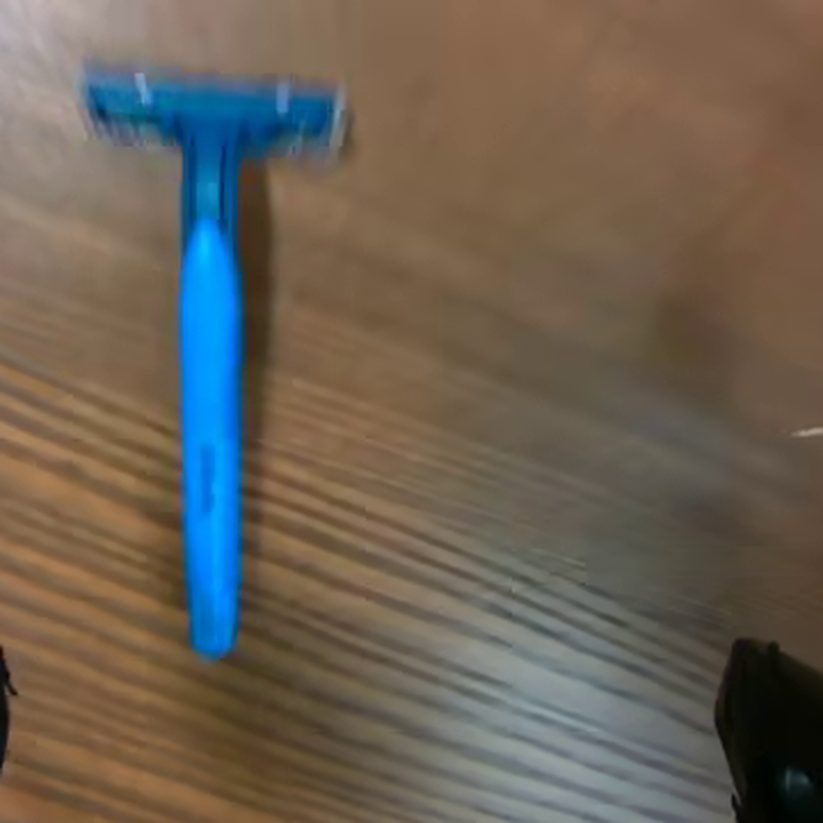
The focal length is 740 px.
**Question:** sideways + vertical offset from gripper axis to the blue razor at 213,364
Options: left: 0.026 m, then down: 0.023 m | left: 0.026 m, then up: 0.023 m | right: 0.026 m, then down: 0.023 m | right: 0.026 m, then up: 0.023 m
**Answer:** left: 0.026 m, then up: 0.023 m

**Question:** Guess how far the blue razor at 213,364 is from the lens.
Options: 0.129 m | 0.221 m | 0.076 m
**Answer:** 0.129 m

